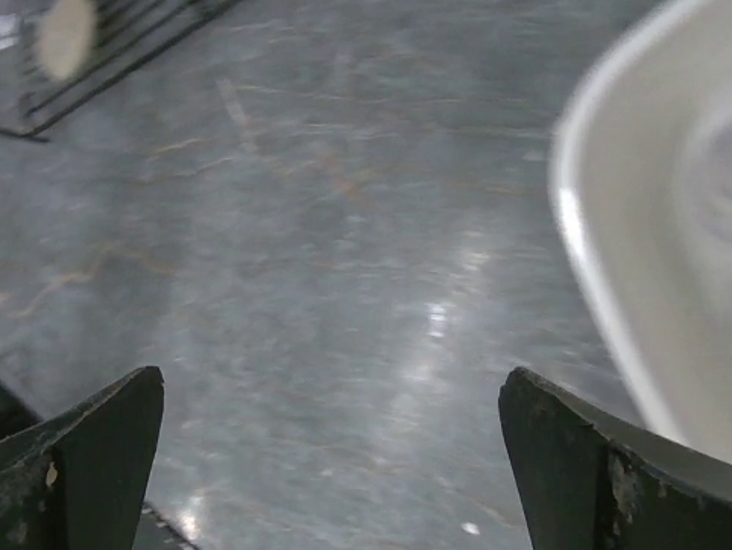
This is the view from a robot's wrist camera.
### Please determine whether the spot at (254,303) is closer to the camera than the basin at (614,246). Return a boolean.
false

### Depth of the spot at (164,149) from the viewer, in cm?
about 45.4 centimetres

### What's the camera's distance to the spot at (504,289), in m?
about 0.330 metres

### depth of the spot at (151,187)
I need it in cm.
about 46.1 centimetres

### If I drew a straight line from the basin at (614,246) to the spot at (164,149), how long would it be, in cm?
about 33.9 centimetres

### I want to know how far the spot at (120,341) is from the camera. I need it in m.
about 0.480 metres

